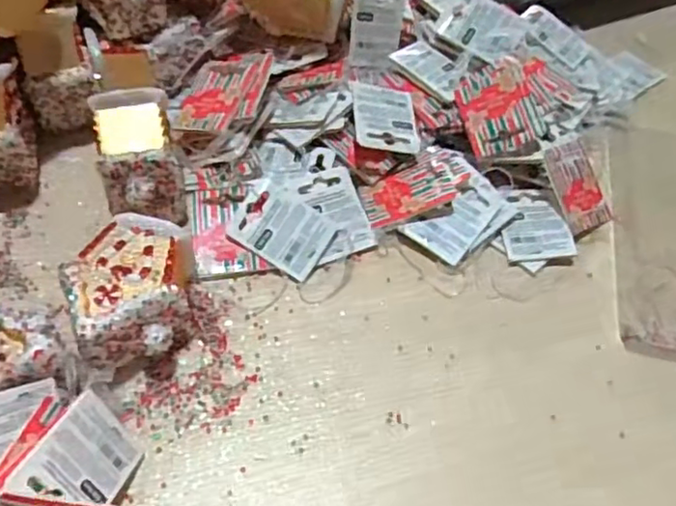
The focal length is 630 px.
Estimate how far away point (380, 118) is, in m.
0.426
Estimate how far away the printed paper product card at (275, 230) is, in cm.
39.8
